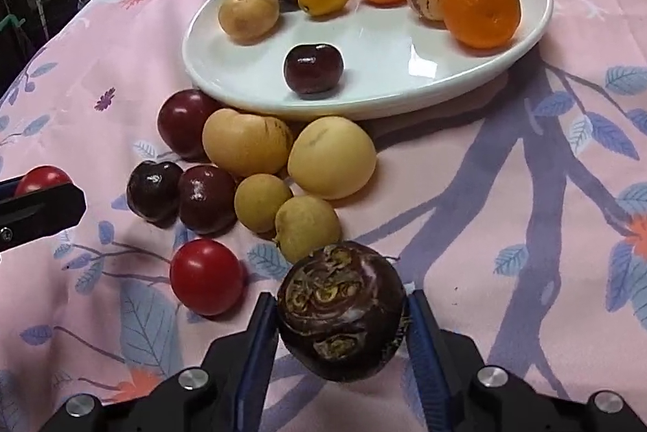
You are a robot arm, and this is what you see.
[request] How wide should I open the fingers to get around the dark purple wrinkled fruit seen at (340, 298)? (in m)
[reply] 0.037 m
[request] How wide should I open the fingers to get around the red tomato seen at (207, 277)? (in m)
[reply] 0.032 m
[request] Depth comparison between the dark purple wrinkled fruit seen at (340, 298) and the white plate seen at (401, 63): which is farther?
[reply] the white plate
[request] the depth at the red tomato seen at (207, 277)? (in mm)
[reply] 148 mm
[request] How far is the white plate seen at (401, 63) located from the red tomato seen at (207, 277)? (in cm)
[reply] 16.3 cm
